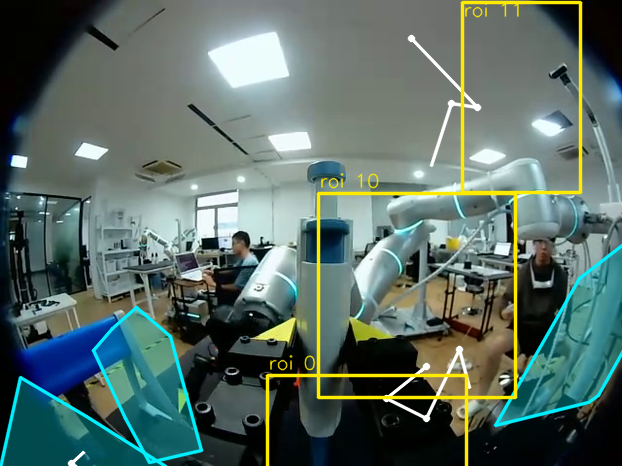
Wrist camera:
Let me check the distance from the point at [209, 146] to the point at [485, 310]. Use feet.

14.2 ft

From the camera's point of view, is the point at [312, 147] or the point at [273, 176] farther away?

the point at [273, 176]

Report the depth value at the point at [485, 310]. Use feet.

5.1 ft

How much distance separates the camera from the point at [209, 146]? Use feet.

8.8 ft

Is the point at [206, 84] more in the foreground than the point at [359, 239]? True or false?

true

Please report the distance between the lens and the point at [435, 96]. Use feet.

5.2 ft

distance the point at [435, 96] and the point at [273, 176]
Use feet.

12.5 ft

